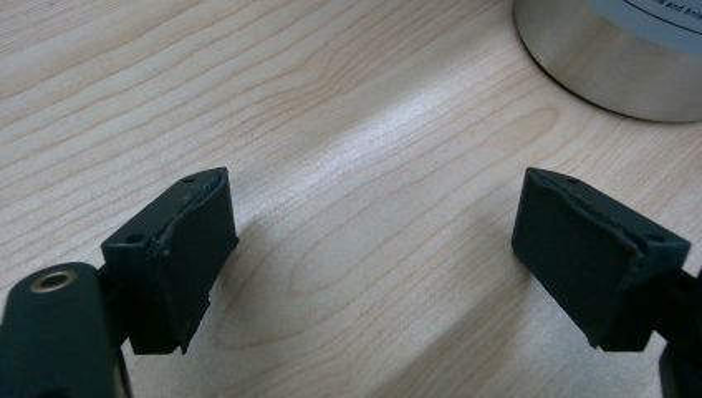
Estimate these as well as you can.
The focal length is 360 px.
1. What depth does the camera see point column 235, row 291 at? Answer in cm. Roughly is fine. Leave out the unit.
10
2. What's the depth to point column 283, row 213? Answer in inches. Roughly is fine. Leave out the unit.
4
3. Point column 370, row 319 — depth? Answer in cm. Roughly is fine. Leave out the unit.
9
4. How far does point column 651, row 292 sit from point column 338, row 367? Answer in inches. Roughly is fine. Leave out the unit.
3
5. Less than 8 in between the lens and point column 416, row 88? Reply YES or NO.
YES.
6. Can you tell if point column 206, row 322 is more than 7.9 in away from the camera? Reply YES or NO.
NO.
